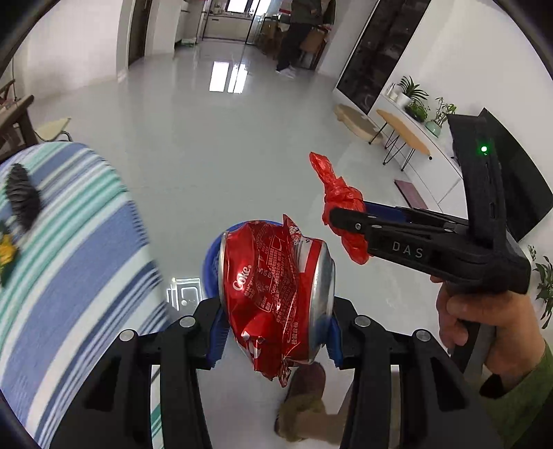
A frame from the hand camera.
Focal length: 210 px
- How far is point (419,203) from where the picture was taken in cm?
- around 126.3 centimeters
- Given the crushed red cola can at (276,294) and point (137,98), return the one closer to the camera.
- the crushed red cola can at (276,294)
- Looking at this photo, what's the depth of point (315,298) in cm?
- around 8.0 centimeters
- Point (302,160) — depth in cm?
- around 108.6 centimeters
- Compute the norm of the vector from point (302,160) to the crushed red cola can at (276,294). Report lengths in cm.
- around 108.8 centimeters
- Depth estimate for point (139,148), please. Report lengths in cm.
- around 79.9 centimeters
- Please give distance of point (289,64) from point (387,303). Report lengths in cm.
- around 329.7 centimeters
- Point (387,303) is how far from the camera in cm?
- around 71.9 centimeters
